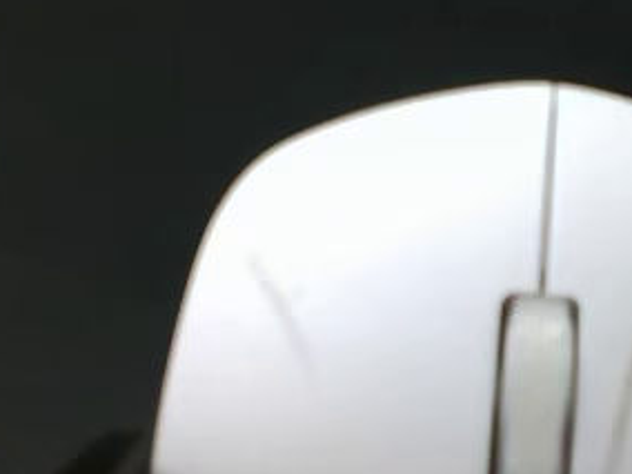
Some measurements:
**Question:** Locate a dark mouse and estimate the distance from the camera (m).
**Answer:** No dark mouse in view

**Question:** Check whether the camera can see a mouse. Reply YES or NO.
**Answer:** YES

